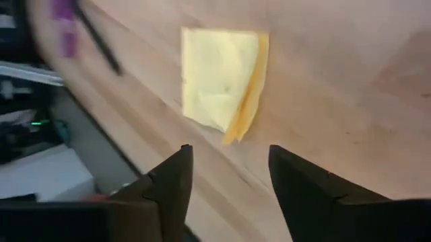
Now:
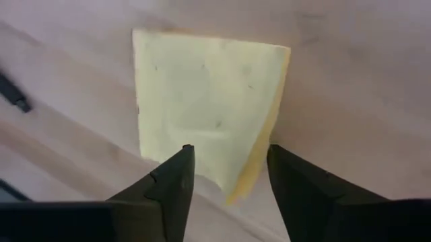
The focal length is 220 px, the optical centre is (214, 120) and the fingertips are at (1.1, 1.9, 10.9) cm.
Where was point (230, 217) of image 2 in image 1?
[229, 161]
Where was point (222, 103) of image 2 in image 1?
[228, 75]
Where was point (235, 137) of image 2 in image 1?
[235, 97]
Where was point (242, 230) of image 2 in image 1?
[235, 174]
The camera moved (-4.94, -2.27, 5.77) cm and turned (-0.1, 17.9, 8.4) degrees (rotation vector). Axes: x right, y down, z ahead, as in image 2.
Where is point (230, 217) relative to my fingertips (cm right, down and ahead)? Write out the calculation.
Same point in image 1: (229, 161)
Lens distortion: small
Corrected for the turn = (229, 161) rotated by (0.1, -17.9, -8.4) degrees = (165, 164)
Shift in x = 165 − 230 = -65 px
Pixels from centre = 165 − 214 = -49 px
Depth = (focal length × move right − pixels from centre × move ahead) ÷ shift = (220 × (-4.94) − (-49) × 5.77) ÷ (-65) = (-1086.8 − (-282.73)) ÷ (-65) = -804.07 ÷ (-65) = 12.4 cm
Right of the camera = (x − centre x) × depth ÷ focal length = (230 − 214) × 12.4 ÷ 220 = 0.9 cm
Down from the camera = (y − centre y) × depth ÷ focal length = (217 − 120) × 12.4 ÷ 220 = 5.5 cm
From the fingertips = (right, down, depth) − fingertips = (0.9, 5.5, 12.4) − (1.1, 1.9, 10.9) = (-0.2, 3.6, 1.5) cm
If I closed now, would that point be between the fingertips? no
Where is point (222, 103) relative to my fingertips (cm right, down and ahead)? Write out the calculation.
Same point in image 1: (228, 75)
Lens distortion: small
Corrected for the turn = (228, 75) rotated by (0.1, -17.9, -8.4) degrees = (151, 77)
Shift in x = 151 − 222 = -71 px
Pixels from centre = 151 − 214 = -63 px
Depth = (focal length × move right − pixels from centre × move ahead) ÷ shift = (220 × (-4.94) − (-63) × 5.77) ÷ (-71) = (-1086.8 − (-363.51)) ÷ (-71) = -723.29 ÷ (-71) = 10.2 cm
Right of the camera = (x − centre x) × depth ÷ focal length = (222 − 214) × 10.2 ÷ 220 = 0.4 cm
Down from the camera = (y − centre y) × depth ÷ focal length = (103 − 120) × 10.2 ÷ 220 = -0.8 cm
From the fingertips = (right, down, depth) − fingertips = (0.4, -0.8, 10.2) − (1.1, 1.9, 10.9) = (-0.7, -2.7, -0.7) cm
If I closed now, would that point be between the fingertips? no
